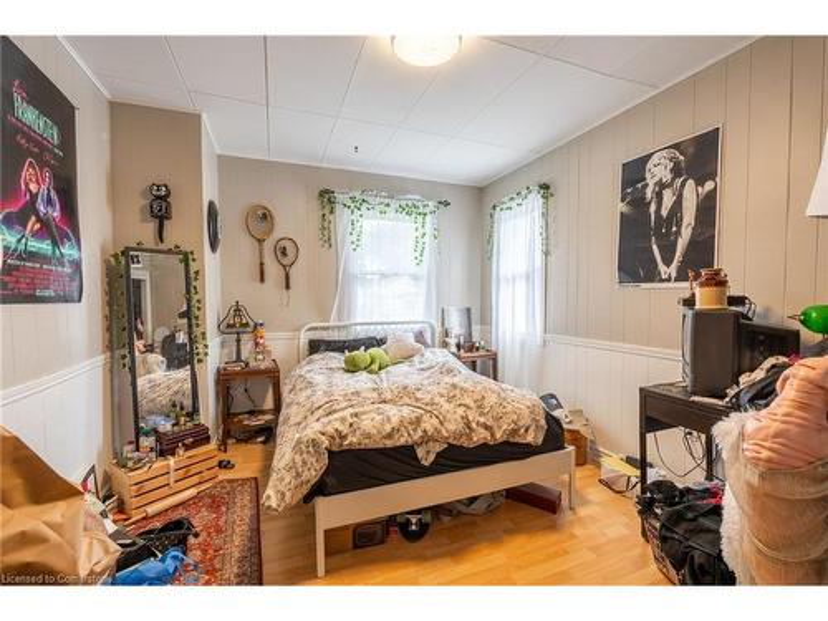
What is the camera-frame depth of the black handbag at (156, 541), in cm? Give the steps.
Opposite edges: (120, 554), (198, 533)
Actual size parallel to the image plane ≈ 35.4 cm
Apparent size = √((198 - 120)² + (554 - 533)²) = 81 px
Focal length ≈ 370 px
Depth = focal length · actual size / apparent size = 370 · 35.4 / 81 = 161.7 cm
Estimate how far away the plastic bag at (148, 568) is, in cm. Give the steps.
Opposite edges: (110, 585), (183, 552)
Actual size parallel to the image plane ≈ 28.1 cm
Apparent size = √((183 - 110)² + (585 - 552)²) = 80 px
Depth = focal length · actual size / apparent size = 370 · 28.1 / 80 = 130.0 cm
